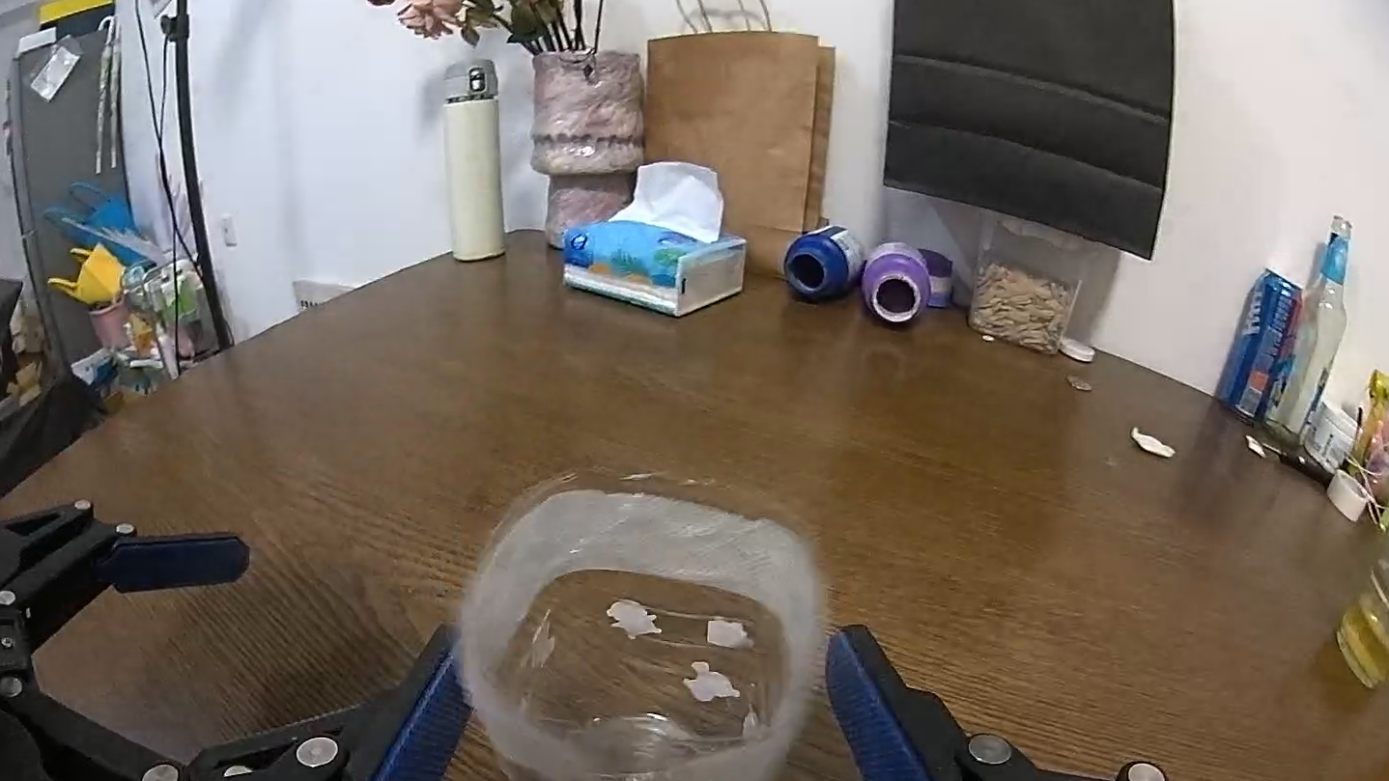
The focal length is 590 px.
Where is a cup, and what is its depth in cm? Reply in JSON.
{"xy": [643, 621], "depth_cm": 21.7}
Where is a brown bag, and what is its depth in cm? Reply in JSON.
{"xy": [735, 102], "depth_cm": 53.1}
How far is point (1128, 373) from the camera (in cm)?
46.3
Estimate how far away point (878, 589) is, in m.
0.23
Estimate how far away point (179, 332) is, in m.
1.36
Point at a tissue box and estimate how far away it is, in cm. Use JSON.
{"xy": [638, 264], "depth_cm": 46.9}
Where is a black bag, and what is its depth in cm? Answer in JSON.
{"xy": [1030, 98], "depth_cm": 34.0}
